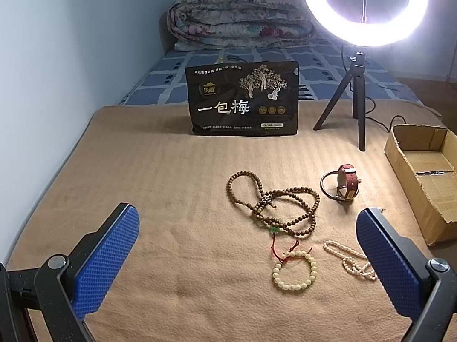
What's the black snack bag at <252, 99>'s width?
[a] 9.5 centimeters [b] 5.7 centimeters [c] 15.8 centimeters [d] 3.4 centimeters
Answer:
c
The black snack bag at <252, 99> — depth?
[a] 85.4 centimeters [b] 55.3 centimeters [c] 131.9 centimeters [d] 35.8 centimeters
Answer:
b
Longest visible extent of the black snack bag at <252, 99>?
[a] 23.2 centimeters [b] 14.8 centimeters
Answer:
a
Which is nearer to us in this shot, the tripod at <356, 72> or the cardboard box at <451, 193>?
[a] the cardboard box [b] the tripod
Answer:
a
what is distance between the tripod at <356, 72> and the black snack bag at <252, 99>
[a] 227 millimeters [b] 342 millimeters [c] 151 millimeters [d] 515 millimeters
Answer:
a
